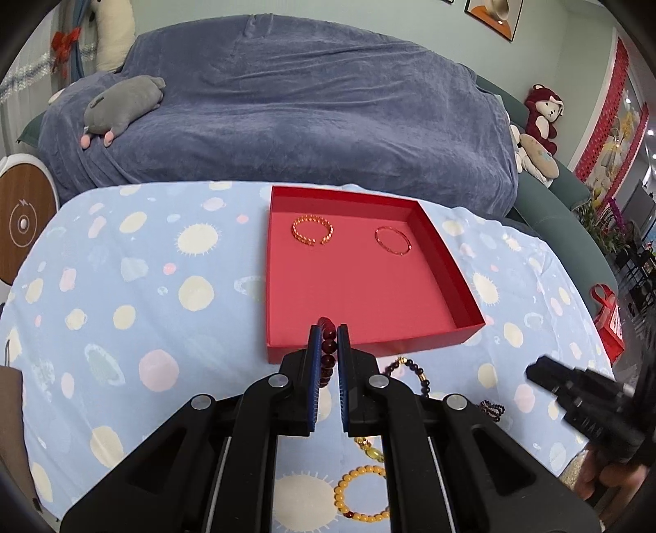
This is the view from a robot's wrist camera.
Input: Tell me the distance from the camera to the spotted blue cloth at (123,287). (Unit: centimeters) Round it.
Output: about 24 cm
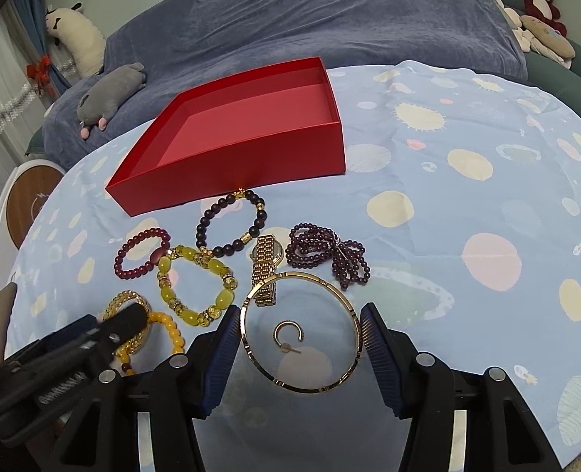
Input: Tell me the distance from the camera to the gold watch at (265,268). (Unit: centimeters) Round it.
Output: about 17 cm
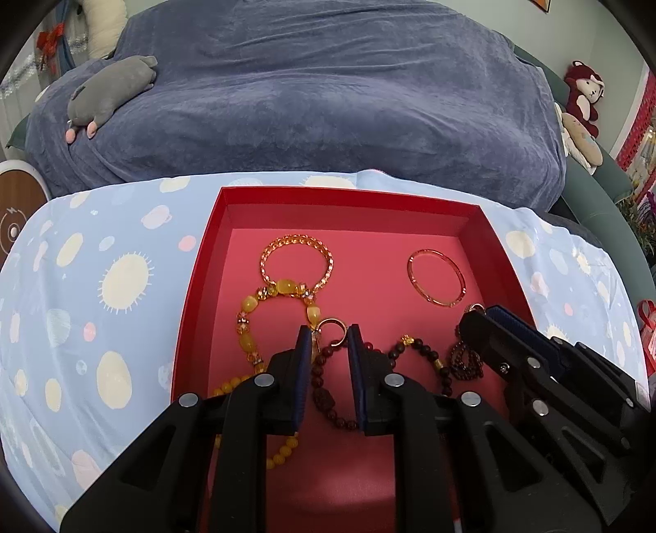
Input: Tell me the distance from the camera to the spot at (395,287). (Unit: centimeters) Round it.
Output: about 21 cm
